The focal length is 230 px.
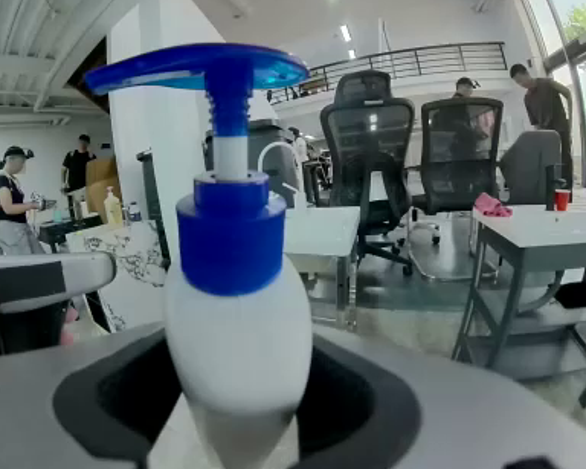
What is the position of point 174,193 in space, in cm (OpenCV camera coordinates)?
(-67.0, -23.2, 118.3)

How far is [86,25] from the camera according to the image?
1.054 meters

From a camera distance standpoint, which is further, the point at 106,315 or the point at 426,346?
the point at 106,315

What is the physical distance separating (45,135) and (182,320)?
5093mm

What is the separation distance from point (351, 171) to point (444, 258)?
1.025 m

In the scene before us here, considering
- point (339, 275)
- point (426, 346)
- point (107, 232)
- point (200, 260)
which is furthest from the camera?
point (107, 232)

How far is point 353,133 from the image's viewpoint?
3.835ft

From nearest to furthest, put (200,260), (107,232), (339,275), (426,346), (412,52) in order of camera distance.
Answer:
(200,260) → (339,275) → (426,346) → (107,232) → (412,52)

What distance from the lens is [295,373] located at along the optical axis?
0.075 metres

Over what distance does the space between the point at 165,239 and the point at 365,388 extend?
1647mm

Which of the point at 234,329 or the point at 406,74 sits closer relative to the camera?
the point at 234,329

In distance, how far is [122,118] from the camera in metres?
1.567

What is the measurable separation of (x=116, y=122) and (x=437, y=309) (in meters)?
2.695

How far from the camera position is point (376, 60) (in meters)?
5.086

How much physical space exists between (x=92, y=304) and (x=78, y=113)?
3926 mm

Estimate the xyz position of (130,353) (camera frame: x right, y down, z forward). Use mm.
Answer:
(-53, 43, 62)

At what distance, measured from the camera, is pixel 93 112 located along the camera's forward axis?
289.2cm

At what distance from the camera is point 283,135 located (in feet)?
4.471

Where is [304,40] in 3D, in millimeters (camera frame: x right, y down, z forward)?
(564, -5031, 4968)

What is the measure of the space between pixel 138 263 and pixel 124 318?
35.3 centimetres

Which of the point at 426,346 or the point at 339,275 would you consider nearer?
the point at 339,275

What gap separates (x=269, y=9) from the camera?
4336 mm

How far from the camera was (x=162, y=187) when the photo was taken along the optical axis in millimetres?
1200
